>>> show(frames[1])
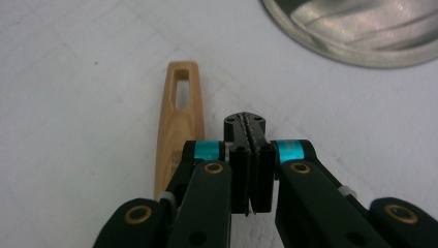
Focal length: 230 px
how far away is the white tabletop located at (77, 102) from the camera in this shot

0.130 meters

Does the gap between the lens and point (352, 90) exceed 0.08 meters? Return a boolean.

true

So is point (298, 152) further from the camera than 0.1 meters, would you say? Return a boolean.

false

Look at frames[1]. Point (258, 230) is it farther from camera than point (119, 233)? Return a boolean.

true

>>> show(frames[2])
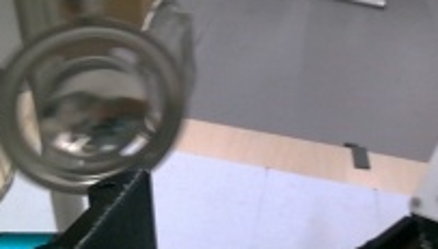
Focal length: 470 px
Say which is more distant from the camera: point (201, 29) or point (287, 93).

point (201, 29)

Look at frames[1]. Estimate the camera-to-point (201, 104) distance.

0.121 meters

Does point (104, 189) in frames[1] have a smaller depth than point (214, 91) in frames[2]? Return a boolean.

true

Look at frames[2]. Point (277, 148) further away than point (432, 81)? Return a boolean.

false

